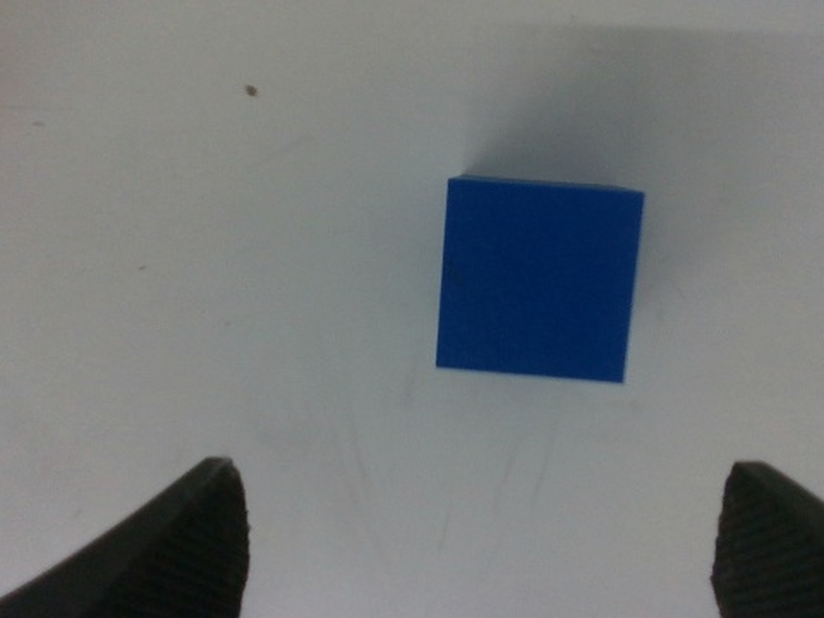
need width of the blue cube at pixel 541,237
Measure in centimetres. 4.8
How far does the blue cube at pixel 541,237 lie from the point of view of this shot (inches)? 7.7
